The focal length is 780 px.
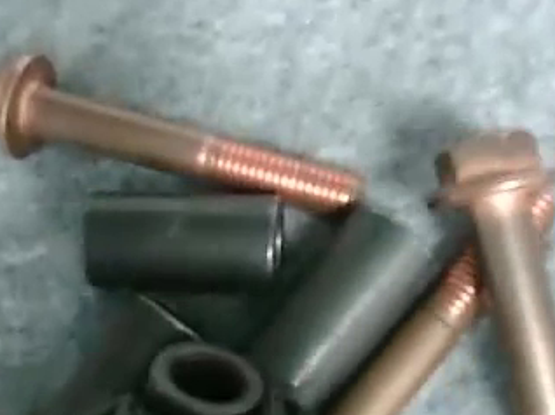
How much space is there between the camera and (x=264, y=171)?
14.0 cm

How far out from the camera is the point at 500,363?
0.13m

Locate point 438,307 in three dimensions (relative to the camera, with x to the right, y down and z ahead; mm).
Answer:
(26, 17, 131)

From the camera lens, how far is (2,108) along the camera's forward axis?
14.3 cm

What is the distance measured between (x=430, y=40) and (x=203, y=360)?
0.242 ft

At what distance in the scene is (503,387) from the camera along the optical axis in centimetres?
13.3

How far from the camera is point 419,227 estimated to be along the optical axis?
0.466 ft

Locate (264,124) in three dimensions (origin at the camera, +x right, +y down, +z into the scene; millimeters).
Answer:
(-3, -16, 151)

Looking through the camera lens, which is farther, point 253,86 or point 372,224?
point 253,86

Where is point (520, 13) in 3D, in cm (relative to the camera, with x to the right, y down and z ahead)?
(4.4, -3.5, 15.1)

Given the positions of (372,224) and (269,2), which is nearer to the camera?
(372,224)

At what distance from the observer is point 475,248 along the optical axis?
0.13 meters

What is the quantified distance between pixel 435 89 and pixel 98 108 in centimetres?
6.2

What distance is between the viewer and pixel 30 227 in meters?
0.15

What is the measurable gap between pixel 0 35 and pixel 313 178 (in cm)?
7.4

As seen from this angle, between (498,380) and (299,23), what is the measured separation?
76 mm

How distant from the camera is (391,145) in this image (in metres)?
0.15

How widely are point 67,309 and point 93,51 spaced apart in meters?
0.05

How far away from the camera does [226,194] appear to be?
144 millimetres
